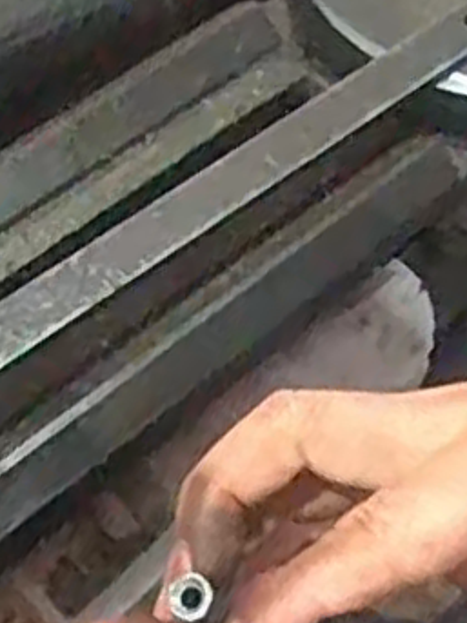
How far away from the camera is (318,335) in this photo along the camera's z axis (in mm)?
611

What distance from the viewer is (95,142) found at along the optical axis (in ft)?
1.740

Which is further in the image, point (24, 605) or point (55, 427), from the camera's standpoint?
point (24, 605)

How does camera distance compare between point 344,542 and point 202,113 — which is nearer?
point 344,542

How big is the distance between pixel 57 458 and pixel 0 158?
0.493 feet

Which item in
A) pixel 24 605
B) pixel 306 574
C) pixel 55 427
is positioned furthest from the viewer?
pixel 24 605

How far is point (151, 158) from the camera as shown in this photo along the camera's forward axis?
538 mm

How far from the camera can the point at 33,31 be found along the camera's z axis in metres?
0.600

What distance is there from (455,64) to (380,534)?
35.0 centimetres

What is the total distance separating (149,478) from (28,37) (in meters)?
0.243

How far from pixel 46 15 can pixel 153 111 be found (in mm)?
106

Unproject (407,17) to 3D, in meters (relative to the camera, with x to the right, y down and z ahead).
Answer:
(0.086, -0.146, 0.567)

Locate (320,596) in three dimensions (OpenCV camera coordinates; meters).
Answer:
(0.017, 0.057, 0.234)

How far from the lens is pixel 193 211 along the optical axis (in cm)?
47.6

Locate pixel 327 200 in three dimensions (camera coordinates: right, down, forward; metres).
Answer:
(0.043, -0.051, 0.521)

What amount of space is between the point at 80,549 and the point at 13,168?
0.185m

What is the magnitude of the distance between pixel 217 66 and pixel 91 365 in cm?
18.1

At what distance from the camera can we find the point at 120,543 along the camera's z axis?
0.553 m

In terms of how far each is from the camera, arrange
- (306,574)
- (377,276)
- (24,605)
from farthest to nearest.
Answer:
(377,276) > (24,605) > (306,574)

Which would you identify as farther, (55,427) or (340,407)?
(55,427)

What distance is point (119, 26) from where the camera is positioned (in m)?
0.621

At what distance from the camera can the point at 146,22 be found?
62.8 centimetres

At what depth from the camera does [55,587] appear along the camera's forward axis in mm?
537
